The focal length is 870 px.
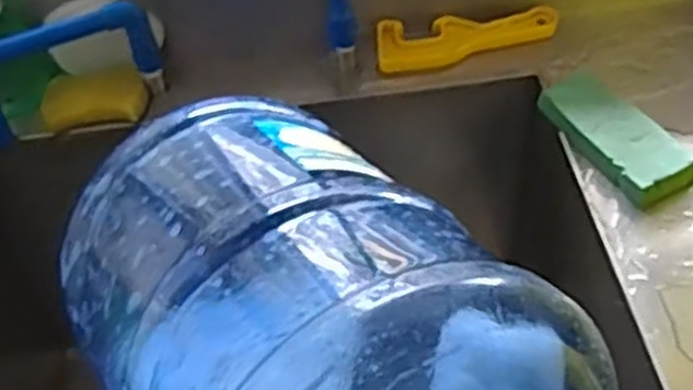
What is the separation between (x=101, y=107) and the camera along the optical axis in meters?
0.881

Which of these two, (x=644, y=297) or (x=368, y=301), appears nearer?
(x=368, y=301)

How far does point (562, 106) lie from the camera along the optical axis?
80.9cm

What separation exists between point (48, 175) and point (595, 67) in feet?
1.866

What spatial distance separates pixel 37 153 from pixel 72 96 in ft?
0.215

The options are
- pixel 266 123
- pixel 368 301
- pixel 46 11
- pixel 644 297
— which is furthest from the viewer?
pixel 46 11

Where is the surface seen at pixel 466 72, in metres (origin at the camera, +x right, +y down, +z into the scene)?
(0.125, -0.127, 0.882)

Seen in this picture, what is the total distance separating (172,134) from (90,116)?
0.270 metres

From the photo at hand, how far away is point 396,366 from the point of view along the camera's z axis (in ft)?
1.352

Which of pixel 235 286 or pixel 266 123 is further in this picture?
pixel 266 123

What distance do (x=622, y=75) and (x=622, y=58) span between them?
27 mm

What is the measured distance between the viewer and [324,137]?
629 mm

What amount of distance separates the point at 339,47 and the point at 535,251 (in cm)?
34.0

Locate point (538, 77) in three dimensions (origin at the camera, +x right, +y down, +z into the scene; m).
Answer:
(0.198, -0.122, 0.879)

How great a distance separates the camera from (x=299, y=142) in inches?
23.77

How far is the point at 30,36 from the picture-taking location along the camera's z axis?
0.806 metres

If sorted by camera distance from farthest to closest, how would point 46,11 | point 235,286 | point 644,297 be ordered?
1. point 46,11
2. point 644,297
3. point 235,286

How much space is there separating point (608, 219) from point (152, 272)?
1.351 feet

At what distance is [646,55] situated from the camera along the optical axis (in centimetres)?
89.9

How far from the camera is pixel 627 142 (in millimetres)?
772

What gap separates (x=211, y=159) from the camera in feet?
1.934

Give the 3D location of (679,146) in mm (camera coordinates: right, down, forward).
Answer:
(303, -45, 774)

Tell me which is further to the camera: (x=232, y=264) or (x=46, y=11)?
(x=46, y=11)
